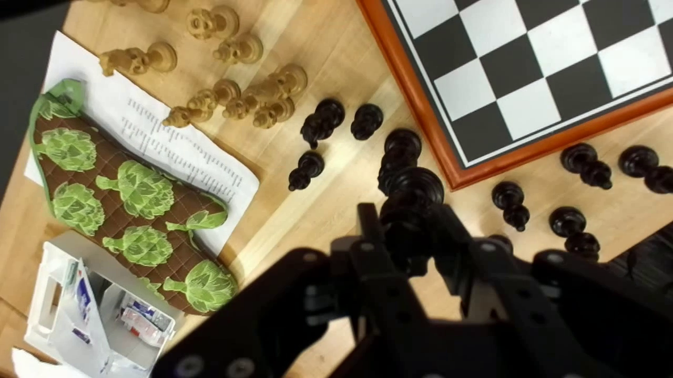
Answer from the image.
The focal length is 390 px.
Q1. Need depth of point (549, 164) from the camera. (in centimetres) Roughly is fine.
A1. 36 cm

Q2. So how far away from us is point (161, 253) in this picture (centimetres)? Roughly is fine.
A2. 48 cm

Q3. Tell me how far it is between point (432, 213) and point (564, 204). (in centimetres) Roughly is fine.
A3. 27 cm

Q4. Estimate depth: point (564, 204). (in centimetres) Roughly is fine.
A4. 37 cm

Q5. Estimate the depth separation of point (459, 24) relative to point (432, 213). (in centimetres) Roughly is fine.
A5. 15 cm

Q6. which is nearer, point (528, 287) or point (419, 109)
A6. Point (528, 287)

